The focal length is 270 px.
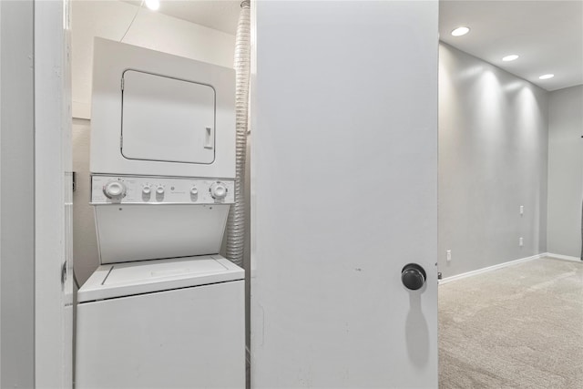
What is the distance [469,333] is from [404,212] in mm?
1975

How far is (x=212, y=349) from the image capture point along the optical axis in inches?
44.1

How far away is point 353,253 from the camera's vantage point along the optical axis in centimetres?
92

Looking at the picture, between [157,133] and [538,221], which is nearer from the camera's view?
[157,133]

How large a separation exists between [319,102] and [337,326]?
0.79 meters

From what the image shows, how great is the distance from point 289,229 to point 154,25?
66.8 inches

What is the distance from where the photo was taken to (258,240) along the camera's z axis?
0.98m

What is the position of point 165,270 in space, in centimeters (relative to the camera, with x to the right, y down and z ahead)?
(-57, 34, 121)

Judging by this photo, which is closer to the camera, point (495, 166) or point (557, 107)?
point (495, 166)

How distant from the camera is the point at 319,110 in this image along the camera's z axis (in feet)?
3.06

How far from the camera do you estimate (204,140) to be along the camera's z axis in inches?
52.9

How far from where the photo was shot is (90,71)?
5.19ft

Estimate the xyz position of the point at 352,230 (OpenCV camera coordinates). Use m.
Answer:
(0.21, 0.13, 0.92)

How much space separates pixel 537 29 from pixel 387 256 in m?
3.72

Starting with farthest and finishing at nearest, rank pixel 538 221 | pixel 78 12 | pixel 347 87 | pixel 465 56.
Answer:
pixel 538 221
pixel 465 56
pixel 78 12
pixel 347 87

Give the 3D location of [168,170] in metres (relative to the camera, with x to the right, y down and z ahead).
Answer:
(-0.58, -0.11, 1.26)

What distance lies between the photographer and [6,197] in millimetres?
624

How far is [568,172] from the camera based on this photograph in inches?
179

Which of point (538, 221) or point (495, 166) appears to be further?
point (538, 221)

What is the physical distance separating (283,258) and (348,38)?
0.79m

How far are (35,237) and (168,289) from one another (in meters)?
0.51

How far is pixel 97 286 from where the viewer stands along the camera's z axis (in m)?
0.99

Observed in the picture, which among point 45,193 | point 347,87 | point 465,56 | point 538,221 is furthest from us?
point 538,221
